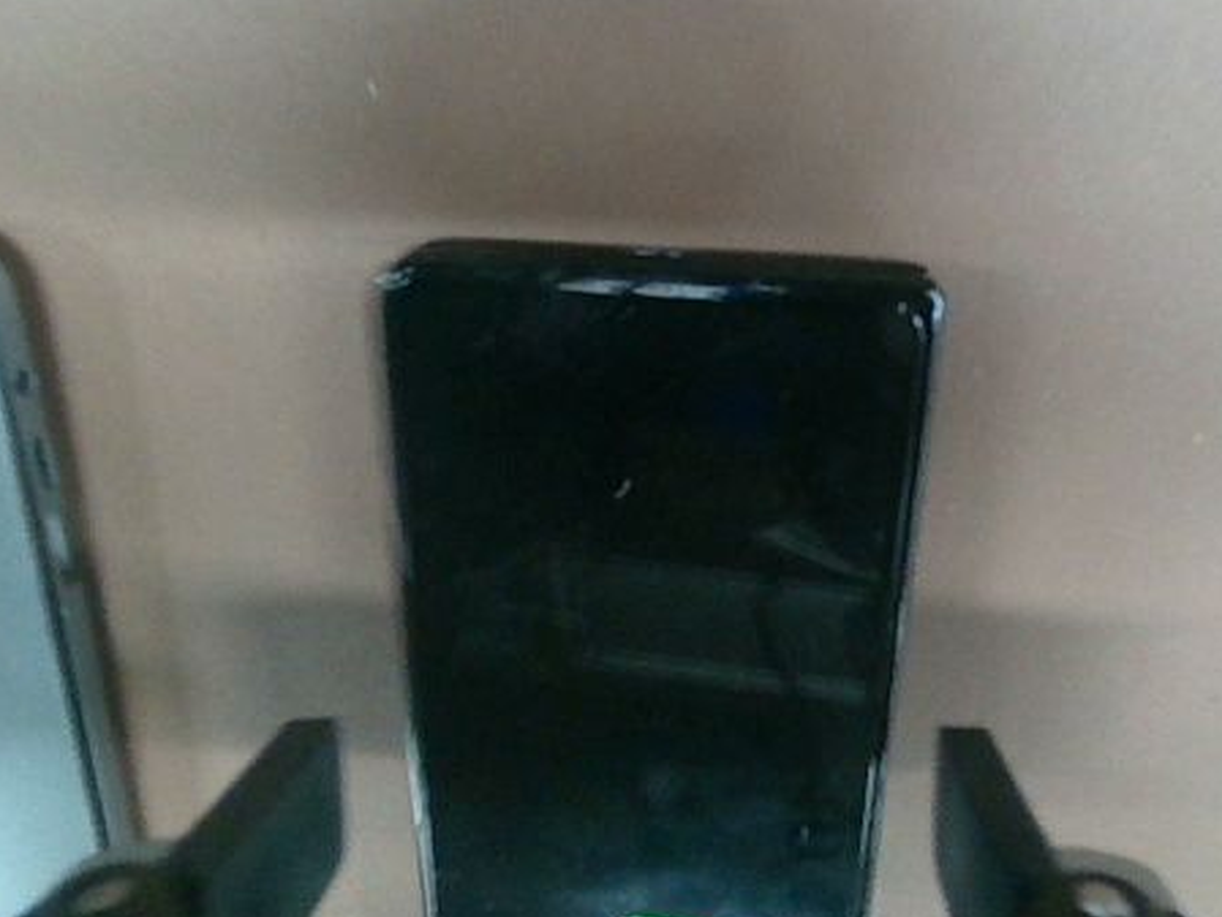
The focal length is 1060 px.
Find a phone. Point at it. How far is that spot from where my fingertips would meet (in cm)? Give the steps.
Where the fingertips would meet: at (650, 755), depth ≈ 16.4 cm
Phone: at (654, 586), depth ≈ 13.9 cm
Forward = object depth - fingertip depth = 13.9 - 16.4 = -2.5 cm
Right of the fingertips ≈ 0.2 cm
Down from the fingertips ≈ -3.1 cm
Straight-line distance = sqrt(forward^2 + right^2 + down^2) = sqrt((-2.5)^2 + 0.2^2 + (-3.1)^2) = 4.0 cm
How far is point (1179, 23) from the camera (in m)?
0.127
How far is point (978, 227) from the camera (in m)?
0.137
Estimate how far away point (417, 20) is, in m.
0.131
